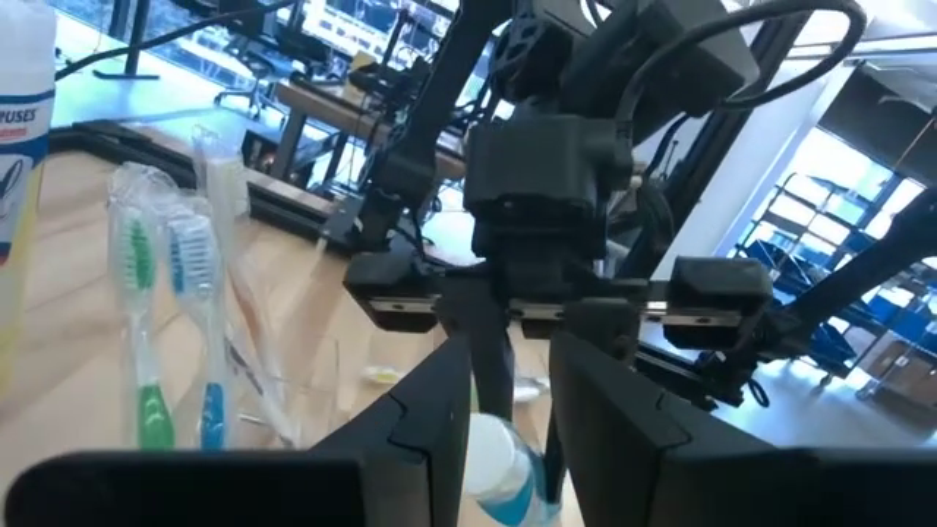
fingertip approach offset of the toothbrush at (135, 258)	6 centimetres
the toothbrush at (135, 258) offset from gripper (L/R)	Left by 13 centimetres
